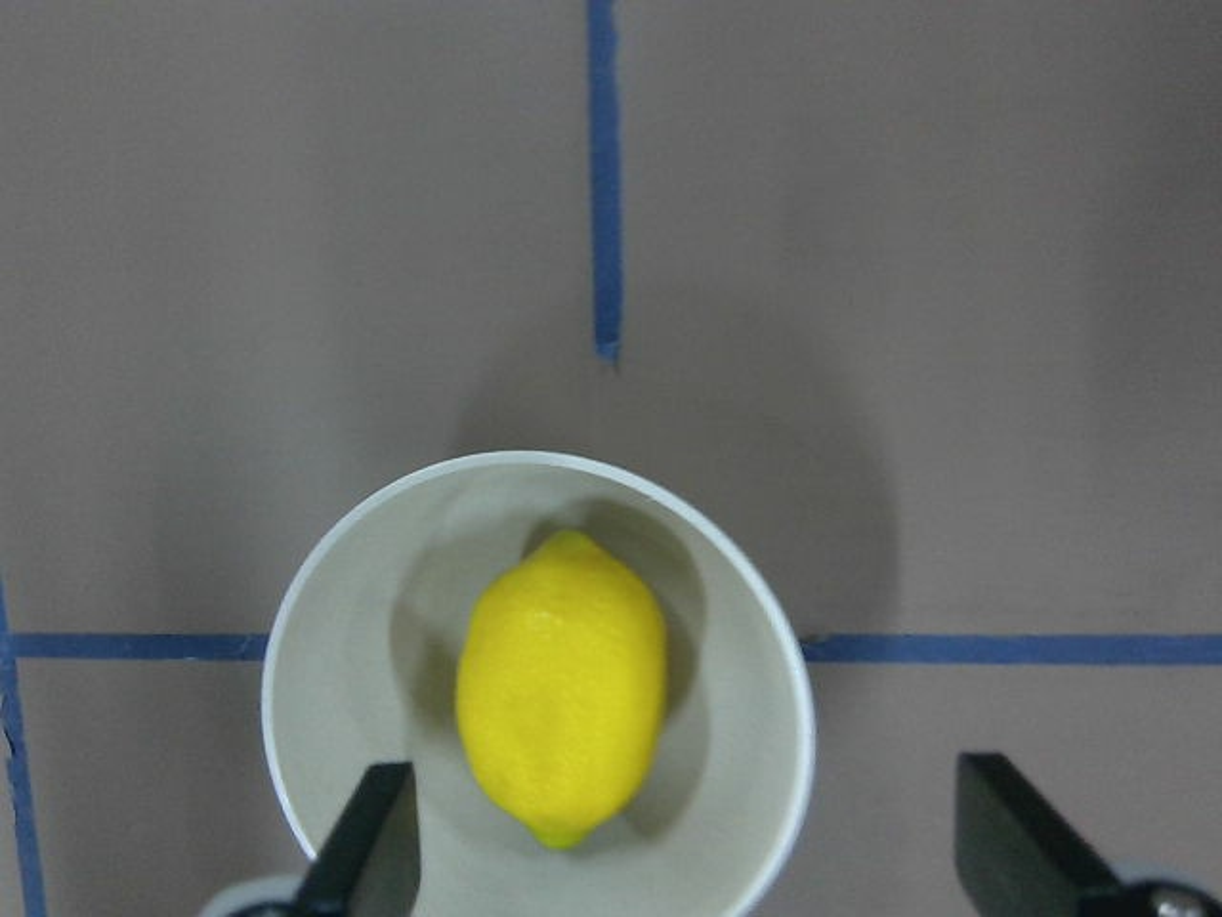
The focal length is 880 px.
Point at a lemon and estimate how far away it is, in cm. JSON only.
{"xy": [562, 667], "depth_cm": 24.6}
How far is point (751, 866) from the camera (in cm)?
24.0
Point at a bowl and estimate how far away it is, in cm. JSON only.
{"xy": [375, 610], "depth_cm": 27.7}
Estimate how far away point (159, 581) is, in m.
0.33
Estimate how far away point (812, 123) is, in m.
0.27
